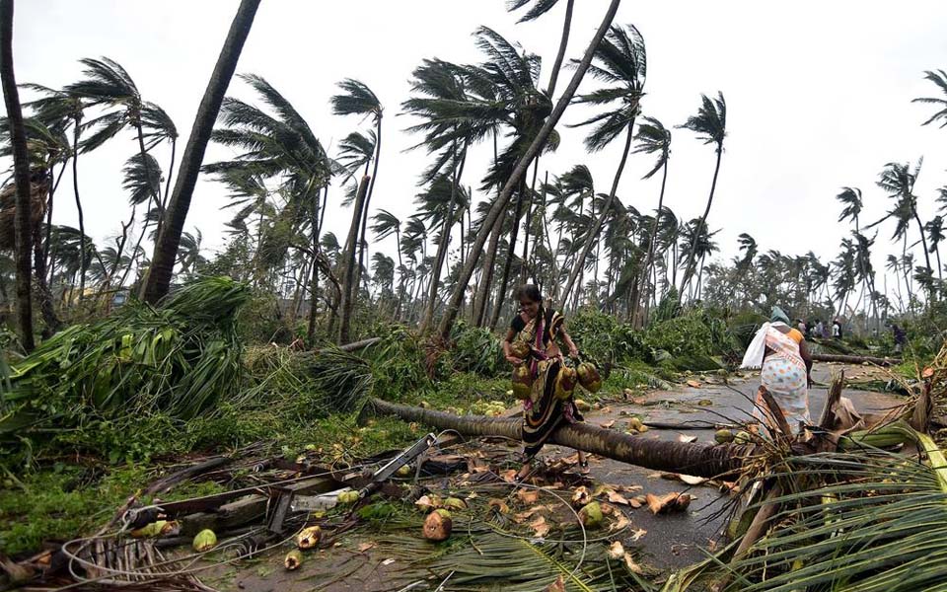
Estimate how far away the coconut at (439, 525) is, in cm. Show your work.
Edges: (437, 508), (437, 542)
Physical size ≈ 17.5 cm
Size in pixels = 542 − 508 = 34 px
Focal length ≈ 490 px
Distance from the camera = focal length × physical size / size in pixels = 490 × 17.5 / 34 = 252.2 cm
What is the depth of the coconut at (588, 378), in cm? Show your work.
Edges: (590, 362), (590, 392)
Physical size ≈ 20.8 cm
Size in pixels = 392 − 362 = 30 px
Distance from the camera = focal length × physical size / size in pixels = 490 × 20.8 / 30 = 339.7 cm
